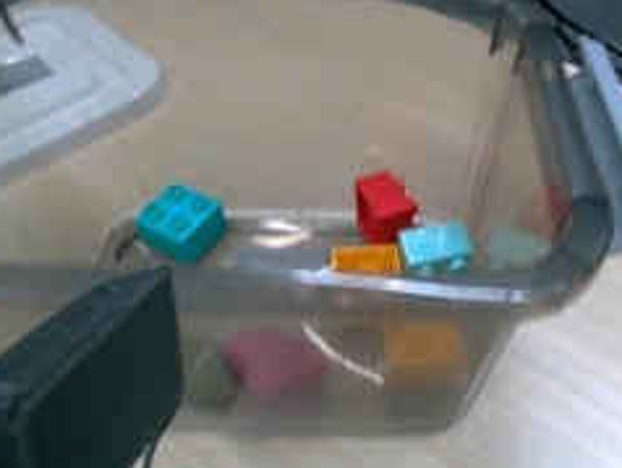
(1) How wide is the teal brick at 179,220, for grasping purposes?
Solution: ~3.7 cm
(2) Next, the distance between the red brick at 385,205 and the light blue brick at 435,247.
Solution: ~3.4 cm
(3) Depth estimate for the orange brick at 367,257, please.
Solution: ~27.3 cm
